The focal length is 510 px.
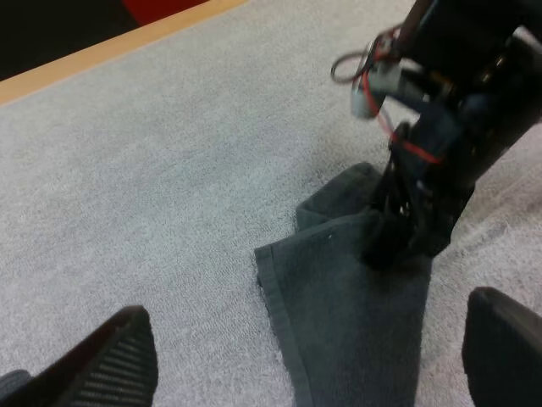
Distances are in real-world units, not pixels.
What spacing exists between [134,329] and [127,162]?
440 millimetres

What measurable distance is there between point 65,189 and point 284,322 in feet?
0.805

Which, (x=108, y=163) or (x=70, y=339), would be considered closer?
(x=70, y=339)

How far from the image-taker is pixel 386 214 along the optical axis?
395mm

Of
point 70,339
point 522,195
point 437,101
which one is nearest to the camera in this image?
point 437,101

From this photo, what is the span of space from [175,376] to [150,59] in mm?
375

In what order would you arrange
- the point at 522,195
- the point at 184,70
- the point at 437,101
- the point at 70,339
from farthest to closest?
1. the point at 184,70
2. the point at 522,195
3. the point at 70,339
4. the point at 437,101

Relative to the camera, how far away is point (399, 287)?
1.381ft

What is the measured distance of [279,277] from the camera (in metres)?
0.428

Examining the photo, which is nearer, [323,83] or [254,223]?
[254,223]

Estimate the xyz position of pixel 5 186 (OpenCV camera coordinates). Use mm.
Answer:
(-260, -24, 487)

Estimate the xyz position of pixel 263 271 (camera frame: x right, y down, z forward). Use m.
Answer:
(-0.016, 0.050, 0.432)

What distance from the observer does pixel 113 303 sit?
16.50 inches

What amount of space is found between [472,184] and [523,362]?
28.7 cm

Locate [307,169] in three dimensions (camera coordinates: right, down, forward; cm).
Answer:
(2.5, -4.3, 50.9)

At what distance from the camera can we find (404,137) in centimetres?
35.4

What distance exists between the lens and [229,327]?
0.408m

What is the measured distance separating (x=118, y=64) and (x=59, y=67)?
6.5 cm

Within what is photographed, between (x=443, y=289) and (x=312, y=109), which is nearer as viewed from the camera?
(x=443, y=289)

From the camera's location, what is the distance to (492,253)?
453mm

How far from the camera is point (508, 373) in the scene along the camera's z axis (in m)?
0.083

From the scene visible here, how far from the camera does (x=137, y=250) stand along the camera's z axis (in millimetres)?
449

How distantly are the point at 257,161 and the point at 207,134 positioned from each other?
63 mm
